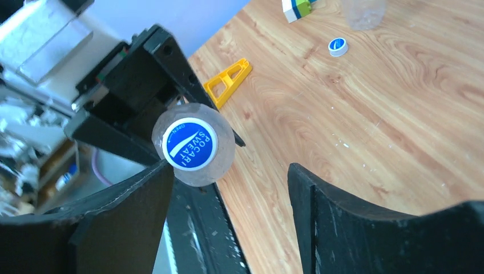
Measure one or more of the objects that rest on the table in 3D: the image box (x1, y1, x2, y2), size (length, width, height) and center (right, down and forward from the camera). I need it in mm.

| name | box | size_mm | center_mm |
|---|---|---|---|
| blue bottle cap | [328, 38, 348, 57] | [28, 27, 15] | [169, -154, 424] |

